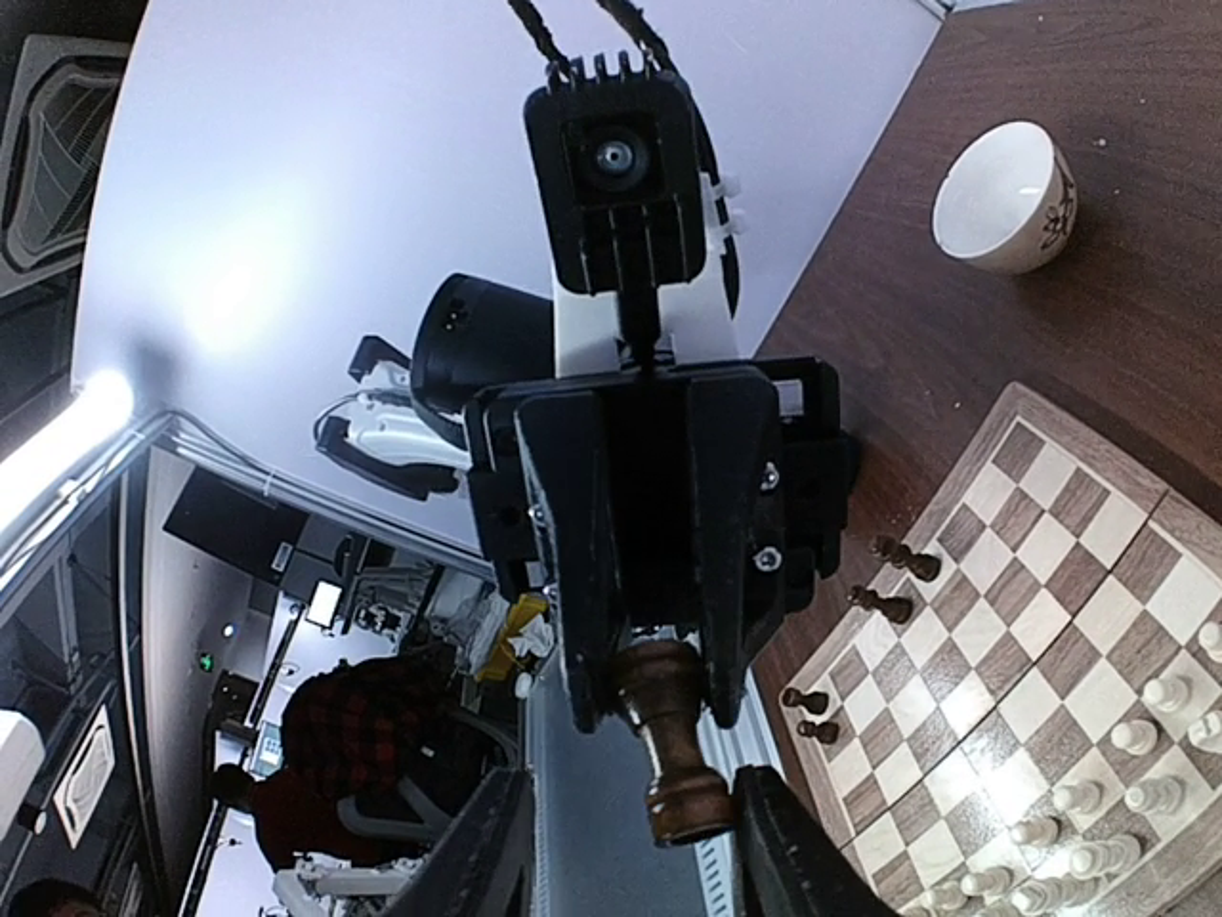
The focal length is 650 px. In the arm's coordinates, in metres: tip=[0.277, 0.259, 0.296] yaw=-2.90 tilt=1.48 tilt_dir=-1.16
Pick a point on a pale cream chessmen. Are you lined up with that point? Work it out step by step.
Pale cream chessmen: at (1135, 736)
Spot straight below the gripper: (1195, 832)
Offset right in the image ≈ 0.001 m
Offset up in the image ≈ 0.050 m
Image right, in the arm's axes = (cos(yaw), sin(yaw)) = (cos(-2.90), sin(-2.90)) = (-0.971, -0.239)
Image up, in the arm's axes = (-sin(yaw), cos(yaw)) = (0.239, -0.971)
Move = offset right · image right + offset up · image up = 0.001 · (-0.971, -0.239) + 0.050 · (0.239, -0.971) = (0.011, -0.049) m
Target = tip + move = (0.277, 0.259) + (0.011, -0.049) = (0.288, 0.210) m
Length of the move = √(0.011² + (-0.049)²) = 0.050 m
Lined up (within 0.02 m)? 0.050 ≥ 0.02, so no
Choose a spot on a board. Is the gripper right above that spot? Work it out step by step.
Board: at (1075, 591)
Spot straight below the gripper: (1195, 832)
Offset right in the image ≈ 0.011 m (measured parallel to the ground, though from here the point appears left of the landing spot)
Offset up in the image ≈ 0.135 m
Image right, in the arm's axes = (cos(yaw), sin(yaw)) = (cos(-2.90), sin(-2.90)) = (-0.971, -0.239)
Image up, in the arm's axes = (-sin(yaw), cos(yaw)) = (0.239, -0.971)
Move = offset right · image right + offset up · image up = 0.011 · (-0.971, -0.239) + 0.135 · (0.239, -0.971) = (0.022, -0.134) m
Target = tip + move = (0.277, 0.259) + (0.022, -0.134) = (0.299, 0.125) m
Length of the move = √(0.022² + (-0.134)²) = 0.136 m
Lined up (within 0.02 m)? 0.136 ≥ 0.02, so no
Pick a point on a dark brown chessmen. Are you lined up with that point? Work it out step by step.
Dark brown chessmen: at (923, 564)
Spot straight below the gripper: (1195, 832)
Offset right in the image ≈ -0.059 m
Offset up in the image ≈ 0.217 m
Image right, in the arm's axes = (cos(yaw), sin(yaw)) = (cos(-2.90), sin(-2.90)) = (-0.971, -0.239)
Image up, in the arm's axes = (-sin(yaw), cos(yaw)) = (0.239, -0.971)
Move = offset right · image right + offset up · image up = -0.059 · (-0.971, -0.239) + 0.217 · (0.239, -0.971) = (0.109, -0.197) m
Target = tip + move = (0.277, 0.259) + (0.109, -0.197) = (0.386, 0.062) m
Length of the move = √(0.109² + (-0.197)²) = 0.225 m
Lined up (within 0.02 m)? 0.225 ≥ 0.02, so no
